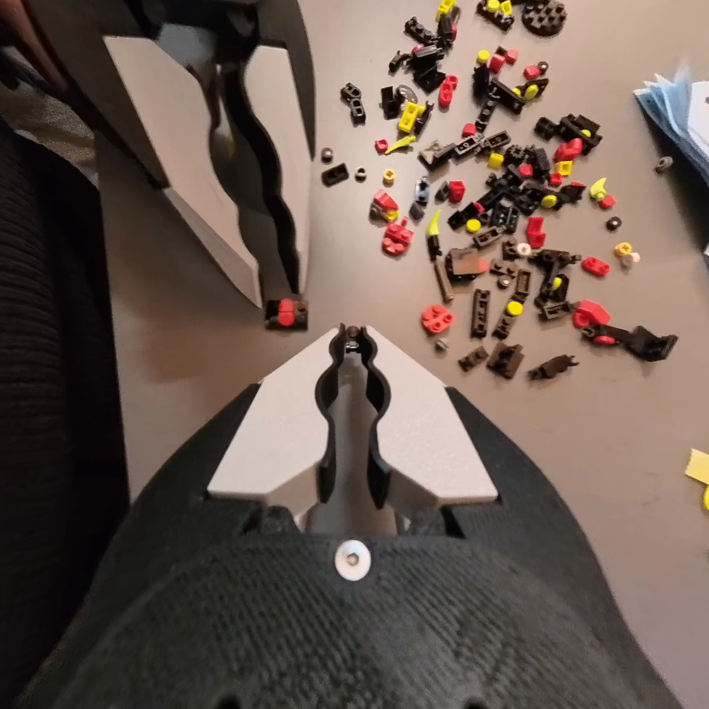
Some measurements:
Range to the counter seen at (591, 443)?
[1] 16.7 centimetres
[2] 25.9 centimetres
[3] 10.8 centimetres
[1]
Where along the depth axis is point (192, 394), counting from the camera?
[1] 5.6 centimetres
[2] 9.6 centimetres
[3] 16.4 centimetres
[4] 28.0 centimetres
[3]
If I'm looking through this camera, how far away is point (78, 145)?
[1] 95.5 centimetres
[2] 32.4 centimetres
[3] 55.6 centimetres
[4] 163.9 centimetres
[1]
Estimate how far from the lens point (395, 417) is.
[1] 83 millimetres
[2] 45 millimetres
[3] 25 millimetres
[1]
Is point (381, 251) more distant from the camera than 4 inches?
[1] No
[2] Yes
[2]
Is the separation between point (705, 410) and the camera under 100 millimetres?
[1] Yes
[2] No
[2]
